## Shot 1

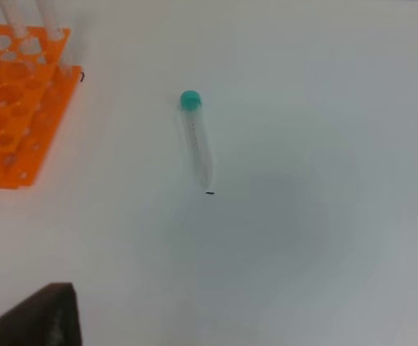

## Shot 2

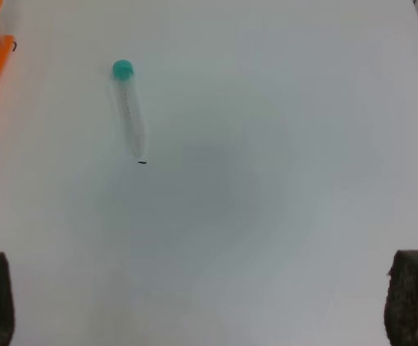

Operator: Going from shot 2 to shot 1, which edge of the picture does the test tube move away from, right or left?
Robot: Left.
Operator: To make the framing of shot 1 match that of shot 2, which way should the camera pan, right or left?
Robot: Right.
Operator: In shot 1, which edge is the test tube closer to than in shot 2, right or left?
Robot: Right.
